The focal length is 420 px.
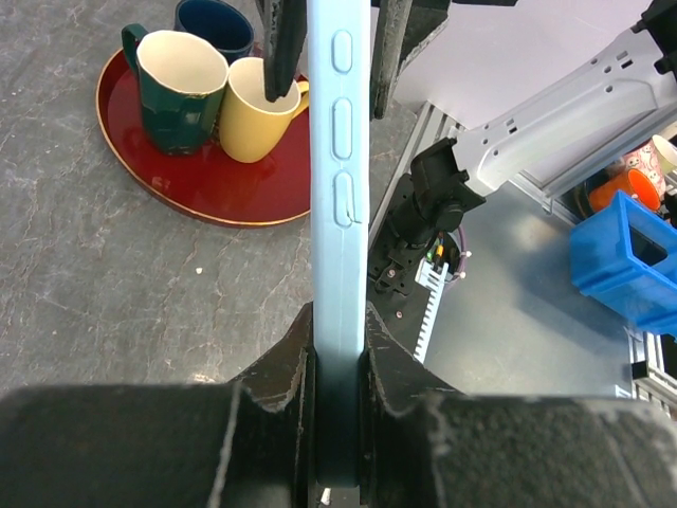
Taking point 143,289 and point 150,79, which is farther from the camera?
point 143,289

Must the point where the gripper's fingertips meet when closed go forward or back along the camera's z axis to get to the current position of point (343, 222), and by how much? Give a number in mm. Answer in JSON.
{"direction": "back", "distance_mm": 61}

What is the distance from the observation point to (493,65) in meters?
0.679

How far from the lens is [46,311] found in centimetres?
35.8

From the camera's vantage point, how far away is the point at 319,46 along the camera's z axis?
80 millimetres

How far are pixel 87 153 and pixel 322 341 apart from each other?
0.451 meters

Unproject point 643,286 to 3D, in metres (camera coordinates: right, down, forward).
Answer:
(0.471, 0.049, 0.646)

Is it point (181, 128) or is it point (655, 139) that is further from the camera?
point (655, 139)

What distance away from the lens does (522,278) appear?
2.163ft

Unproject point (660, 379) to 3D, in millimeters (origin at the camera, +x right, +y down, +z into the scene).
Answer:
(515, 202, 669)

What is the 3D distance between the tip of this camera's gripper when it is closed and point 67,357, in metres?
0.317

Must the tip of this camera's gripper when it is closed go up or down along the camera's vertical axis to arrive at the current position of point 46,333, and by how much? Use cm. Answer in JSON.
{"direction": "down", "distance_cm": 4.9}

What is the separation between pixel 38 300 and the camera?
35.9 cm

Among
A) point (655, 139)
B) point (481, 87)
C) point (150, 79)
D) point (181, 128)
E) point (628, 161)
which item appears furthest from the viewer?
point (655, 139)

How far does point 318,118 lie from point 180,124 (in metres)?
0.389

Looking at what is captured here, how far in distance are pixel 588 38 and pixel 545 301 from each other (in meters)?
0.402

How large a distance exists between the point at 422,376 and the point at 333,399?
0.018 m

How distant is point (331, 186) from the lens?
86mm

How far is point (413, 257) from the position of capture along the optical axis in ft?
1.826

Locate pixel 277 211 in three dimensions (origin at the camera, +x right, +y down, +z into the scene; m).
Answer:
(-0.081, -0.054, 0.504)

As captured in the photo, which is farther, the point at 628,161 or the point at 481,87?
the point at 628,161

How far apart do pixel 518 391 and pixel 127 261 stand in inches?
19.84

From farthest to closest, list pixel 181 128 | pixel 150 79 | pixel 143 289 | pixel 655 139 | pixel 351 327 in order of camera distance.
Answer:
pixel 655 139 > pixel 181 128 > pixel 143 289 > pixel 150 79 > pixel 351 327

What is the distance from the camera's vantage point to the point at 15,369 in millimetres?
331

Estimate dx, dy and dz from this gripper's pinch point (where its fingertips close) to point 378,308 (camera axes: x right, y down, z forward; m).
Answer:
(0.043, 0.046, 0.358)

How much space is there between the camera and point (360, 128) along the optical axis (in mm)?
84

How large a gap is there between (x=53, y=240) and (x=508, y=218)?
647 millimetres
